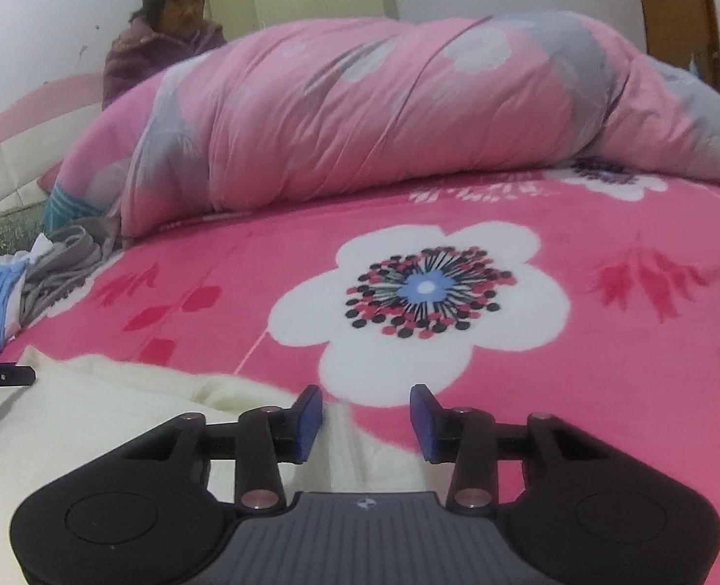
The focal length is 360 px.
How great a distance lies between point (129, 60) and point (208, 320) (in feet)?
2.834

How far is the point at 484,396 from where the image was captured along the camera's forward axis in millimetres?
196

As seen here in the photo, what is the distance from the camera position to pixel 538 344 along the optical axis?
221 mm

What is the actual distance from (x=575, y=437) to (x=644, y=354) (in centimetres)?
18.3

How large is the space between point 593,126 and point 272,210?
492 mm

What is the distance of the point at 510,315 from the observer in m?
0.250

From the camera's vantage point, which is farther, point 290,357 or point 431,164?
point 431,164

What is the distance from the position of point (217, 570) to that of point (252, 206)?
51.4cm

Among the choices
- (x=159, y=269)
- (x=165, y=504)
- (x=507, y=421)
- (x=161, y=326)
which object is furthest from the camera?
(x=159, y=269)

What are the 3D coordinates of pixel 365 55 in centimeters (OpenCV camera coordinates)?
(0.6, -31.2, 40.9)

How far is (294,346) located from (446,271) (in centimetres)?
14.0

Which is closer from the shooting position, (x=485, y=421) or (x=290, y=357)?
(x=485, y=421)

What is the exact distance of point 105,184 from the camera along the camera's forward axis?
0.512 metres

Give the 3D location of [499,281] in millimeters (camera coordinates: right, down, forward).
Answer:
(113, -9, 282)

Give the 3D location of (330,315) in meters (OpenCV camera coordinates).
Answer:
(-0.024, 0.018, 0.291)

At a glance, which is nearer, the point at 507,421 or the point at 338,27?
the point at 507,421

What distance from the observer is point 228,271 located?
0.388m

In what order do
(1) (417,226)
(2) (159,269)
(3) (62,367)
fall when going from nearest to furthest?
(3) (62,367) → (1) (417,226) → (2) (159,269)

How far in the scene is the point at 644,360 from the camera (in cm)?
18.4

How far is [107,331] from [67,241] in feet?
1.021

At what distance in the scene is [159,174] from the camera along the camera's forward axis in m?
0.457

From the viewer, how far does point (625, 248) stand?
290 mm

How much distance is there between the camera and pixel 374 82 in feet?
1.306
